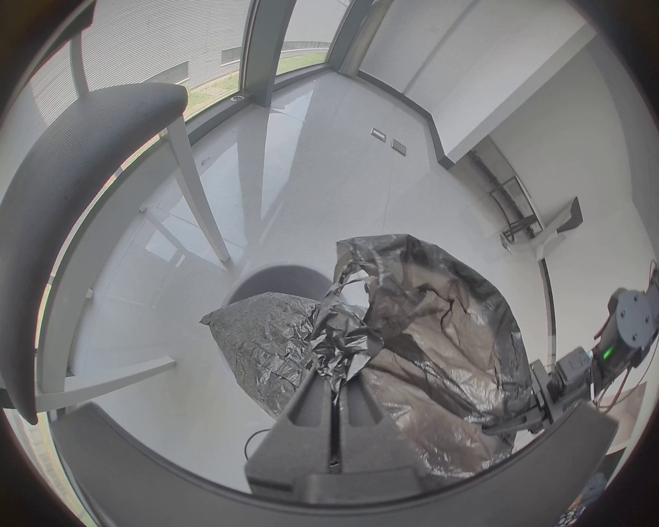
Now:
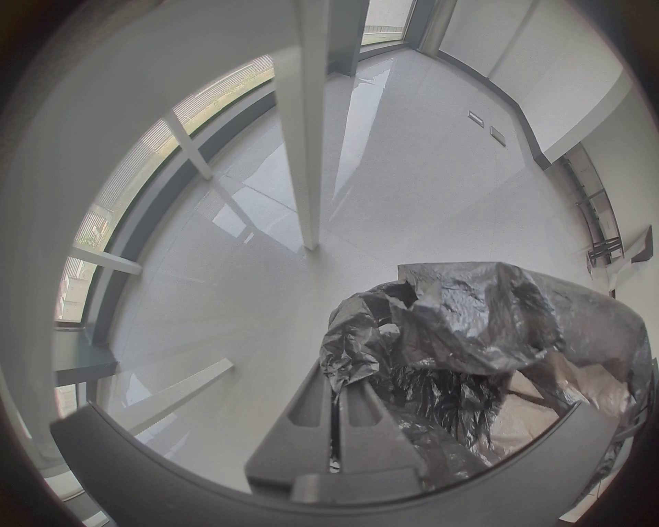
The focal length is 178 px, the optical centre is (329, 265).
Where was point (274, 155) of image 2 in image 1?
hidden
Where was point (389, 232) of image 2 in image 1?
[285, 241]
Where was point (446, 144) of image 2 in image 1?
[342, 163]
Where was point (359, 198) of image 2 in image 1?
[261, 217]
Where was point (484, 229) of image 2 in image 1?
[374, 228]
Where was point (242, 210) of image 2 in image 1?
[170, 236]
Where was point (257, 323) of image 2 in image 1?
[189, 324]
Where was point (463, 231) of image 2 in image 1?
[352, 232]
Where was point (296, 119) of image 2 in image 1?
[186, 190]
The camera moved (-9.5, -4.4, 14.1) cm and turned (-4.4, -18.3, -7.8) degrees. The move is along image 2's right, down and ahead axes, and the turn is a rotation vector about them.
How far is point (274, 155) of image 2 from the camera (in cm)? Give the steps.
Match in image 1: hidden, so can't triangulate
Depth ≈ 45.8 cm
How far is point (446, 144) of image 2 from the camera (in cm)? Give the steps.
Match in image 1: (342, 163)
Lens distortion: too large to triangulate
Depth ≈ 54.0 cm
